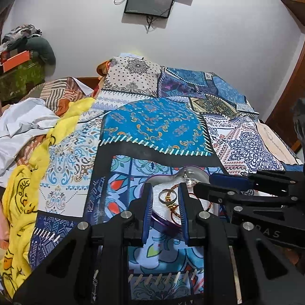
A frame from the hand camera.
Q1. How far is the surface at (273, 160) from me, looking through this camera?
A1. 23.4 cm

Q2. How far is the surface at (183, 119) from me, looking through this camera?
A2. 31.8 cm

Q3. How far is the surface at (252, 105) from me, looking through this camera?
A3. 165.9 cm

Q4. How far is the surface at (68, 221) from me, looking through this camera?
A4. 16.5 cm

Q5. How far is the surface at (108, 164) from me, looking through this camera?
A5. 20.9 cm

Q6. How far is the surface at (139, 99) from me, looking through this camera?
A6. 50.6 cm

